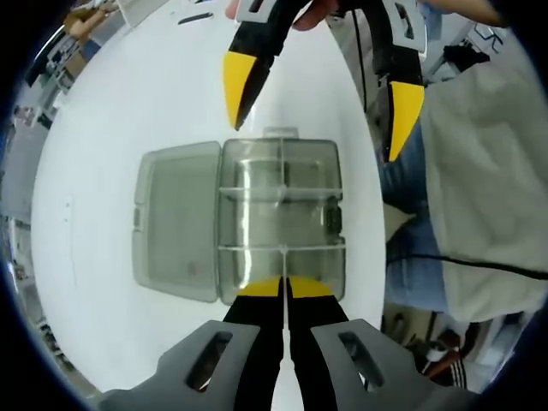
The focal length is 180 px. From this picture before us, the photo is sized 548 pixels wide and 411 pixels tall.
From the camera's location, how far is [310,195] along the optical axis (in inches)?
7.35

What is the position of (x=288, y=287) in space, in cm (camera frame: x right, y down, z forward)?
(0.4, 5.2, 9.9)

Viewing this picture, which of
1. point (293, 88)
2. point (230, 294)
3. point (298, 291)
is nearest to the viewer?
point (298, 291)

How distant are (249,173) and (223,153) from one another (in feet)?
0.162

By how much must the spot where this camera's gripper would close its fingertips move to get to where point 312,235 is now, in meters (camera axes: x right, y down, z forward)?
(0.038, -0.008, 0.080)

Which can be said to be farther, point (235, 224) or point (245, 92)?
point (235, 224)

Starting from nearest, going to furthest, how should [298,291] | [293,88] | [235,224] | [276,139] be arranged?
[298,291] → [276,139] → [235,224] → [293,88]

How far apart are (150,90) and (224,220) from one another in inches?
12.17

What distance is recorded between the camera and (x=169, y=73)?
0.243 metres

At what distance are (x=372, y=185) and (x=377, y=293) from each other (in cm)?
14.6

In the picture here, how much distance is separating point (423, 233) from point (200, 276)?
324 millimetres

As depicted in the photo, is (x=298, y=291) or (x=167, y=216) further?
(x=167, y=216)

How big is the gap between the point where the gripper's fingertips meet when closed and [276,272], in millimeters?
76

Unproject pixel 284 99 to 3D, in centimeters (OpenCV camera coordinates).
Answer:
(0.4, -14.5, 23.8)

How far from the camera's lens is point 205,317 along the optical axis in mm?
175

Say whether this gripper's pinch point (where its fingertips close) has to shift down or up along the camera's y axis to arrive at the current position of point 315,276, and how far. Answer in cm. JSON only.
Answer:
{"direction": "down", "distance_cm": 3.8}

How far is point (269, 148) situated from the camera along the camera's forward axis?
0.190 meters

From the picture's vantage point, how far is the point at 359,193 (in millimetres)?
219

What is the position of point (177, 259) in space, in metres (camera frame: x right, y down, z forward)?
(-0.116, 0.066, 0.170)

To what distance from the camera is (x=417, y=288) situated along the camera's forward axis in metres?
0.226

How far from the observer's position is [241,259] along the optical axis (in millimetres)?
194

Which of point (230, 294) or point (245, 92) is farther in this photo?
point (230, 294)

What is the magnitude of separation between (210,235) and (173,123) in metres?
0.179

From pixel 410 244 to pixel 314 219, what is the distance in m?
0.209

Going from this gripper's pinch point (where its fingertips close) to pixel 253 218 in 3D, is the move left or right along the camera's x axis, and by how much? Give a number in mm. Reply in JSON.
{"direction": "left", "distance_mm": 30}

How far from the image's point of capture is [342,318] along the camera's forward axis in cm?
6.2

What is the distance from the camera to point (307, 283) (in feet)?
0.318
